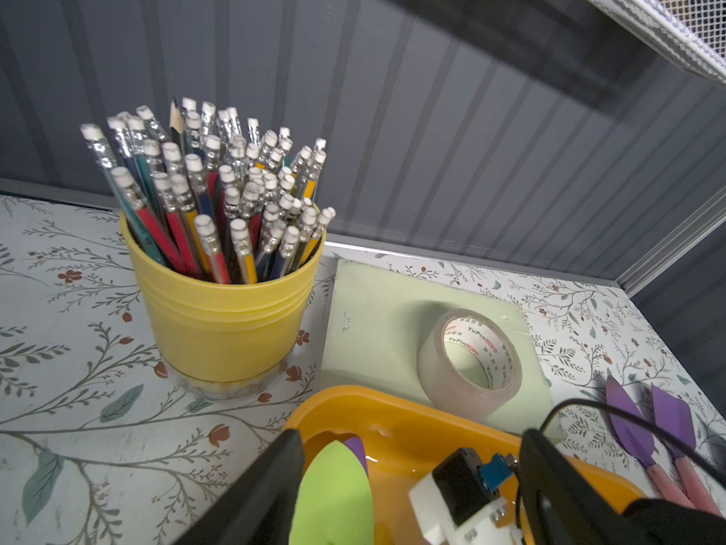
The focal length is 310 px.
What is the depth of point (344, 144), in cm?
39.9
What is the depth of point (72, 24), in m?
0.273
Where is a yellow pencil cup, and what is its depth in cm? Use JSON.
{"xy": [224, 329], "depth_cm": 19.1}
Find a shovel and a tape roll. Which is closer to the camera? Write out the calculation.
Shovel: at (671, 410), depth ~ 47.2 cm
Tape roll: at (463, 327), depth ~ 34.1 cm
Comparison: 34.1 < 47.2
Closer to the camera: tape roll
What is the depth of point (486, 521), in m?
0.173
